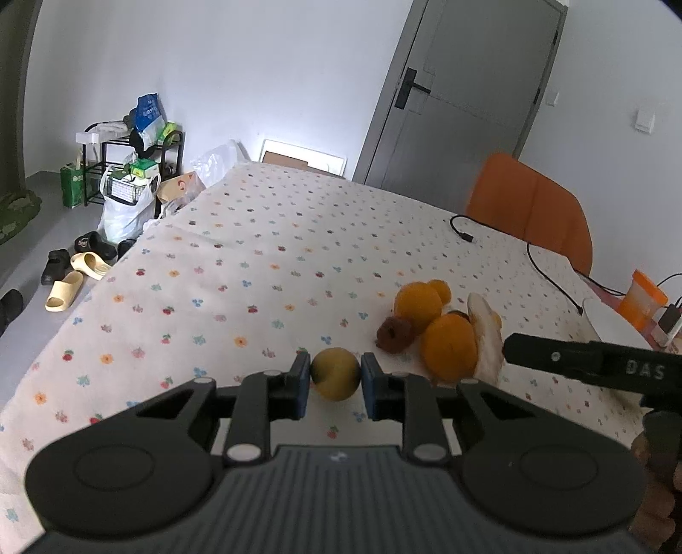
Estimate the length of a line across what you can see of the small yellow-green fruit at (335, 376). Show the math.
Actual size: about 2.4 cm
Edges: (334, 347), (337, 401)
Size in pixels = sqrt((337 - 334)^2 + (401 - 347)^2) = 54 px
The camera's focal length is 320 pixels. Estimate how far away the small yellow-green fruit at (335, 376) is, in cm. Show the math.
Distance from the camera = focal length * actual size / size in pixels = 320 * 2.4 / 54 = 14.2 cm
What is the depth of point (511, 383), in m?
0.217
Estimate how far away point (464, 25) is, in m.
1.157
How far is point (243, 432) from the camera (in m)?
0.066
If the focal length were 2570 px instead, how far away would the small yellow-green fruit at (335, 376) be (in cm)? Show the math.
Distance from the camera = focal length * actual size / size in pixels = 2570 * 2.4 / 54 = 114.2 cm
